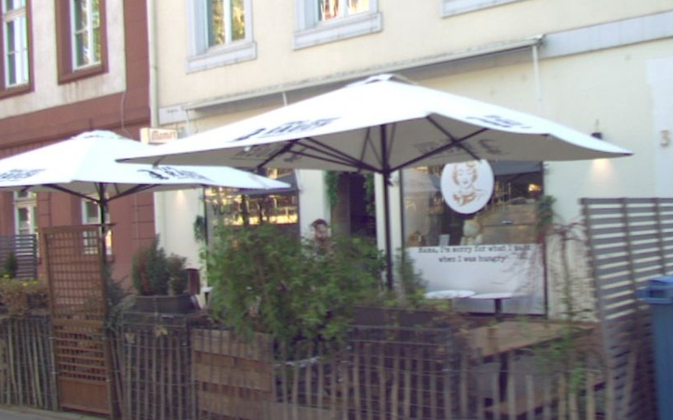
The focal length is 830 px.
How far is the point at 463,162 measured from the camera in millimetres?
9034

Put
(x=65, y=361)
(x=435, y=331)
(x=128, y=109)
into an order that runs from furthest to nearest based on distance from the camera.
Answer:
1. (x=128, y=109)
2. (x=65, y=361)
3. (x=435, y=331)

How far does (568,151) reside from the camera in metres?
8.04

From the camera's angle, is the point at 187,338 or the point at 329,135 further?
the point at 187,338

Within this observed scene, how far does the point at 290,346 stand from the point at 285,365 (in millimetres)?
1268

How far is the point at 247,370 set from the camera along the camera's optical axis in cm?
655

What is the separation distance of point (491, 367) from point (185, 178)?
561 centimetres

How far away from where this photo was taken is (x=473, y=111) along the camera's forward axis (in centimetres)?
688

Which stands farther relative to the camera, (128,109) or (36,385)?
(128,109)

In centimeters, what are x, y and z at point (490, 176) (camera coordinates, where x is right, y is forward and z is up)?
(190, 1012, 40)

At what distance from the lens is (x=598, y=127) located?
922cm

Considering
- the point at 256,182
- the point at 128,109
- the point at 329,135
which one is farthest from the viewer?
the point at 128,109

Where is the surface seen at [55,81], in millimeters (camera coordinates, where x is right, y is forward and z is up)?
(-5351, 16089, 2371)

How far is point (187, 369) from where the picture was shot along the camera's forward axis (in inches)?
273

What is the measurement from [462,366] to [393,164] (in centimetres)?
451

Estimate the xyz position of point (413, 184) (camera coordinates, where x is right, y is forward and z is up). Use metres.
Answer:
(1.05, 11.10, 0.33)

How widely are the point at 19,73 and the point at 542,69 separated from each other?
1201cm

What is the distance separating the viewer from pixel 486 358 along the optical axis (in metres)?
5.01

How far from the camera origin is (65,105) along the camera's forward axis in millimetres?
15847

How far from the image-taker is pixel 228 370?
6559 mm

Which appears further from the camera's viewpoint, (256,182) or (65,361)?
(256,182)

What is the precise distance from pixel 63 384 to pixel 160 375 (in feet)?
4.80

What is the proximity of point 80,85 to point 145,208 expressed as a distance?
114 inches
